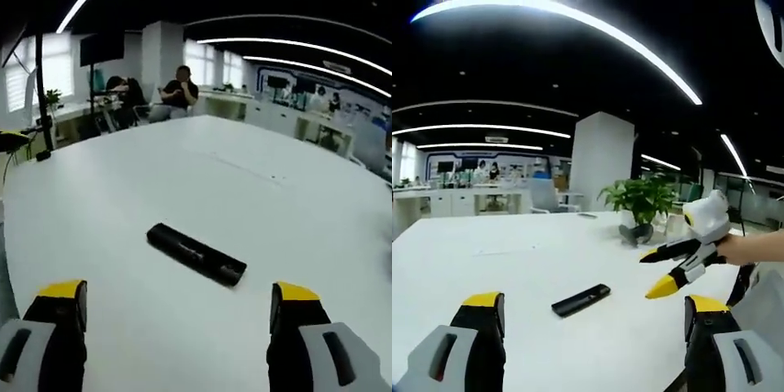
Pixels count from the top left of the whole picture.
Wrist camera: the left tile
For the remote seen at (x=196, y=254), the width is 3.7 cm.
